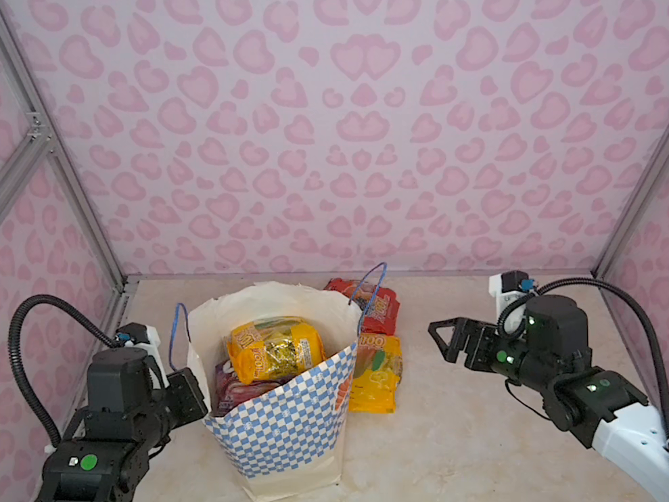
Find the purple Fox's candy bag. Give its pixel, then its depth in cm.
(229, 392), 86.9 cm
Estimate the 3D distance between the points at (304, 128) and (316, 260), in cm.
33.6
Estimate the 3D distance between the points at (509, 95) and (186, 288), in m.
0.807
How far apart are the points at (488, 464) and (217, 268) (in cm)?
75.9
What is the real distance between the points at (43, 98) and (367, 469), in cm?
88.9
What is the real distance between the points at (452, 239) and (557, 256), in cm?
27.3
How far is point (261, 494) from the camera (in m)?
0.876
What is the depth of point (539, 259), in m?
1.251
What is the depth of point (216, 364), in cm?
92.7
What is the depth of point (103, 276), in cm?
120.4
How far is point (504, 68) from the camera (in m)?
0.904
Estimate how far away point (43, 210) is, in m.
0.971
